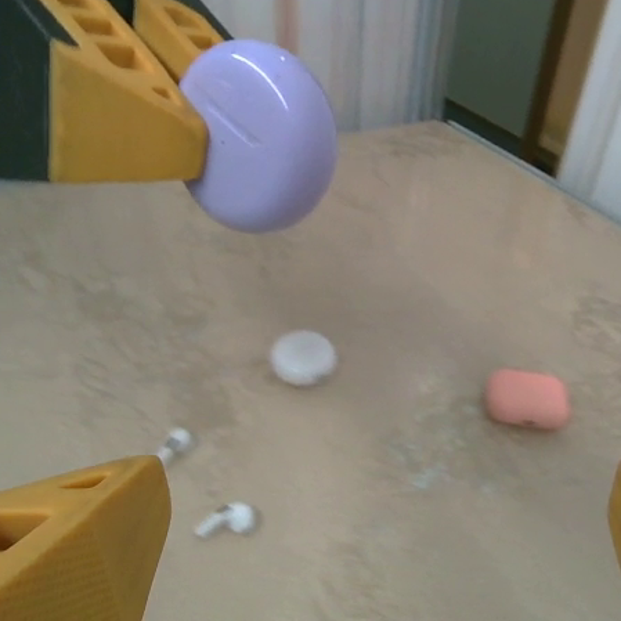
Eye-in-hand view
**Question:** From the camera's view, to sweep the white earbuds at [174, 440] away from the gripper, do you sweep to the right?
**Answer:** no

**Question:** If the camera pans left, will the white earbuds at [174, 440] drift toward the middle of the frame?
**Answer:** yes

